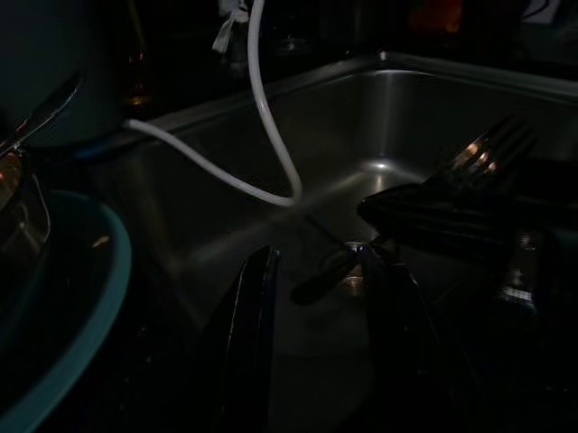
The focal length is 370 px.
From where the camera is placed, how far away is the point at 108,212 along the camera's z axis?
0.733ft

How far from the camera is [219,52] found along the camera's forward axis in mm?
551

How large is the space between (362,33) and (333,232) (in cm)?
35.4

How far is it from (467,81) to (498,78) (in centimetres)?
4.2

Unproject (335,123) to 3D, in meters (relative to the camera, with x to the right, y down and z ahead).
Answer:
(0.072, -0.150, 0.610)

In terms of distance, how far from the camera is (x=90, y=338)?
0.486 feet

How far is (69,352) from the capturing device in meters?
0.144

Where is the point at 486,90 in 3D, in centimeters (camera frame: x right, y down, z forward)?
(28.3, -17.9, 53.5)

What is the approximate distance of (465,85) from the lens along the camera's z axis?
55.3 centimetres

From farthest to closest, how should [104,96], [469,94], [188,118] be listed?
[469,94], [188,118], [104,96]

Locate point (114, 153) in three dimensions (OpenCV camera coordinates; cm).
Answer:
(-19.8, -6.7, 40.8)

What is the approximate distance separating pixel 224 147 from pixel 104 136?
0.152m

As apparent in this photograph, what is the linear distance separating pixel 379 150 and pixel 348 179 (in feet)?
0.257

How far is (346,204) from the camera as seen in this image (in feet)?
2.087

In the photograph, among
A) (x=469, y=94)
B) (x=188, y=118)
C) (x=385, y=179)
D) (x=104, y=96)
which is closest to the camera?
(x=104, y=96)

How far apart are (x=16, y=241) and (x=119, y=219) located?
3.20 inches

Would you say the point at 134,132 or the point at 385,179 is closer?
the point at 134,132

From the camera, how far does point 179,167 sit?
1.509ft

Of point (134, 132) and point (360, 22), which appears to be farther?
point (360, 22)

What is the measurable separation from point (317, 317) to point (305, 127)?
0.289 meters

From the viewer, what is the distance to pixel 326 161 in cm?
63.4

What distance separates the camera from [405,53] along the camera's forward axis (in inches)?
24.86

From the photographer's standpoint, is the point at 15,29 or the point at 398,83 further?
the point at 398,83
